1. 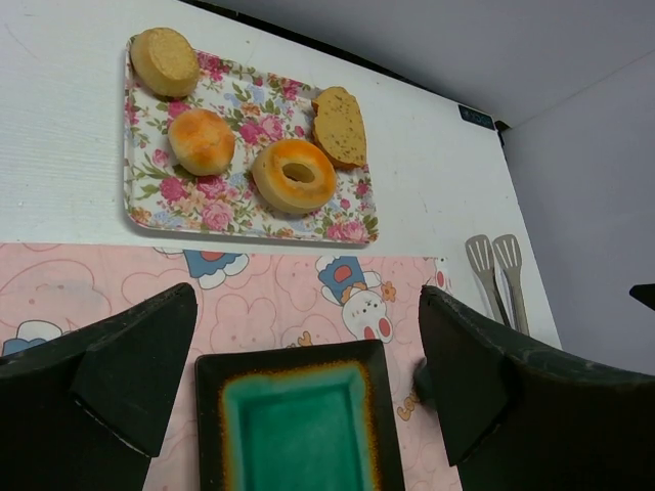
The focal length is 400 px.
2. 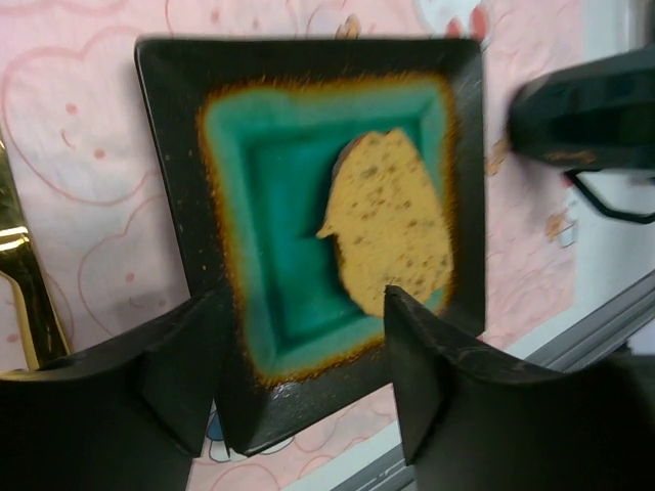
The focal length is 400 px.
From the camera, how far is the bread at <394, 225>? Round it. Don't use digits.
Twenty-three centimetres.

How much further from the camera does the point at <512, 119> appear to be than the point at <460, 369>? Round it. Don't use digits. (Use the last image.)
Twenty-four centimetres.

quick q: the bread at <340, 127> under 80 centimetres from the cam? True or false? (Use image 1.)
True.

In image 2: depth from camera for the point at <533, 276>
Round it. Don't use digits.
Thirty-seven centimetres.

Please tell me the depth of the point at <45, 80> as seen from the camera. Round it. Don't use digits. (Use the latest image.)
Sixteen centimetres.

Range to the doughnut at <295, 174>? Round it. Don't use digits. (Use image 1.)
Forty-five centimetres.

